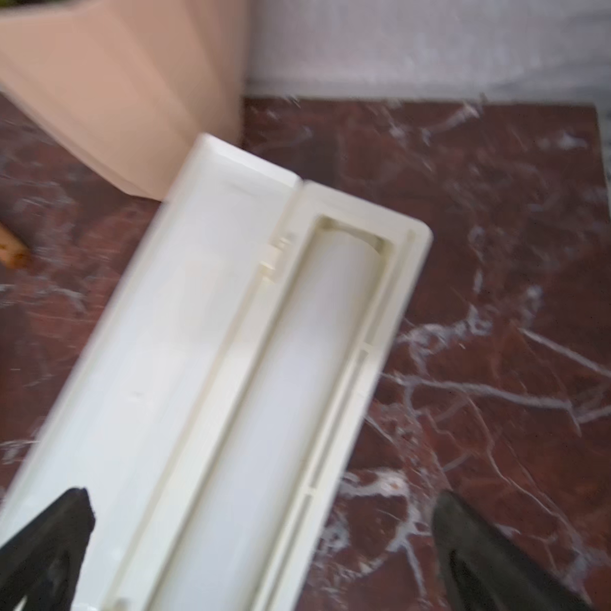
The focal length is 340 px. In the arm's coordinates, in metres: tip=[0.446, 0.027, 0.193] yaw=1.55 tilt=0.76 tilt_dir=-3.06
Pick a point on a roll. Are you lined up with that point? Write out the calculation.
Roll: pixel (306, 370)
Going straight down, the gripper lands at: (277, 458)
Gap right in the picture ≈ 0.019 m
Gap up in the picture ≈ 0.048 m
Picture right, in the arm's axes = (cos(yaw), sin(yaw)) = (cos(1.55), sin(1.55)) = (0.021, 1.000)
Picture up, in the arm's axes = (-sin(yaw), cos(yaw)) = (-1.000, 0.021)
Move = gap right · picture right + gap up · picture up = 0.019 · (0.021, 1.000) + 0.048 · (-1.000, 0.021) = (-0.048, 0.020) m
New position = tip + move = (0.446, 0.027) + (-0.048, 0.020) = (0.398, 0.047) m
Length of the move = √((-0.048)² + 0.020²) = 0.052 m
Lined up (within 0.02 m)? 0.052 ≥ 0.02, so no
